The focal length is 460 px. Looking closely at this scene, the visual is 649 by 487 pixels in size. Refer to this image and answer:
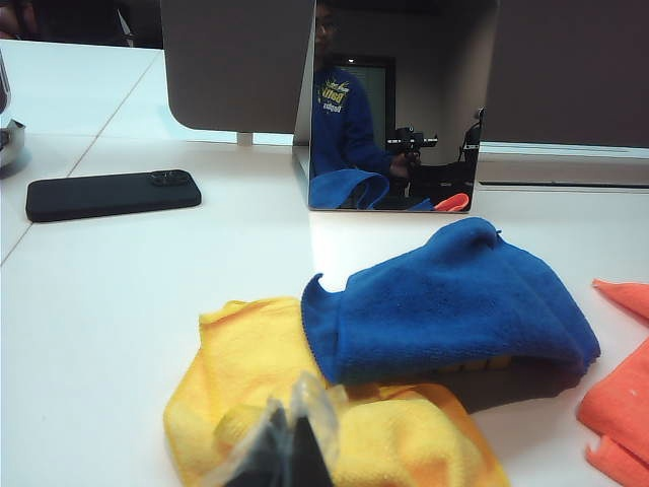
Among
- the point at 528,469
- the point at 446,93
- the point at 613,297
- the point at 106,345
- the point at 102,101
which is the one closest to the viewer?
the point at 528,469

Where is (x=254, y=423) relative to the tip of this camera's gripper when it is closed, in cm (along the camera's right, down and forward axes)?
(-2.6, 4.1, 10.9)

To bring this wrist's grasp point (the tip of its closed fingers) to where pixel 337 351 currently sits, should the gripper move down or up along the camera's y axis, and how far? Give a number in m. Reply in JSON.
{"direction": "down", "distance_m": 0.022}

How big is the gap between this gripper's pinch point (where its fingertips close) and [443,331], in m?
0.186

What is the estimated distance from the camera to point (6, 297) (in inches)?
13.47

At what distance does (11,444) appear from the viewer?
0.243 meters

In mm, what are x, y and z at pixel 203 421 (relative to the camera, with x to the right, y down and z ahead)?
(-68, 92, 241)

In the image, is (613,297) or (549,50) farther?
(549,50)

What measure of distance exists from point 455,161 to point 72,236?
0.407 metres

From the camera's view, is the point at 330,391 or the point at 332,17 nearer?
the point at 330,391

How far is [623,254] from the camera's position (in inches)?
19.71

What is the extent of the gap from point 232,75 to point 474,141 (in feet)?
1.073

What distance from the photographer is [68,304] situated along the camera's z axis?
342 mm

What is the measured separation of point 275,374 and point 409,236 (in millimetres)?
257

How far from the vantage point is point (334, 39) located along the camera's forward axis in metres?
0.477

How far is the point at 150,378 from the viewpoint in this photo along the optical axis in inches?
11.47

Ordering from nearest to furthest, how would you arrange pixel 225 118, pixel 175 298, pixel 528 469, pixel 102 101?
pixel 528 469 → pixel 175 298 → pixel 225 118 → pixel 102 101

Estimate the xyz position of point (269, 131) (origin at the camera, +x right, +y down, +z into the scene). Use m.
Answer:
(-0.093, -0.165, 0.669)

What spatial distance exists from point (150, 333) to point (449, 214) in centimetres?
36.0

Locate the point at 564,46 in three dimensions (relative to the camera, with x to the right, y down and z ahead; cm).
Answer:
(34.2, -29.4, 68.5)

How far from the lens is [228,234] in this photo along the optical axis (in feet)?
1.488

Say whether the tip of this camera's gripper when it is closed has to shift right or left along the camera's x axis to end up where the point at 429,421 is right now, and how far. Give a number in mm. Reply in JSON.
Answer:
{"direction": "right", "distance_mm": 56}

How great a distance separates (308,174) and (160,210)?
162 mm

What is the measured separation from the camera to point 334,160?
0.513 meters

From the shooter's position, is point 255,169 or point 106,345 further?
point 255,169

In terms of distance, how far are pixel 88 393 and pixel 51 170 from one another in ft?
1.180

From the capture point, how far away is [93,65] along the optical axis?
1.019m
